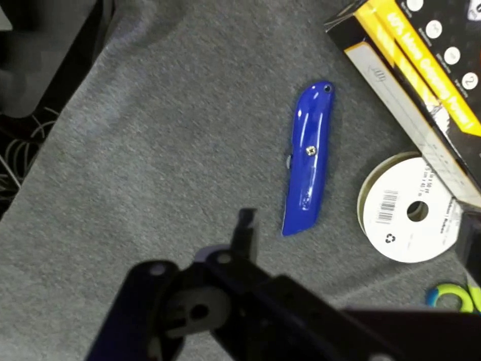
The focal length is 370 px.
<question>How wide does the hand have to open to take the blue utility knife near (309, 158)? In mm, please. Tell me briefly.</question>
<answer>33 mm</answer>
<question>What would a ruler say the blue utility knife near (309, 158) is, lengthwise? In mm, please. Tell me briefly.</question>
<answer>I'd say 133 mm.</answer>
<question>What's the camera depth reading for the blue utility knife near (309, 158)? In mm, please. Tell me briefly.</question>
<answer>Somewhere near 320 mm.</answer>
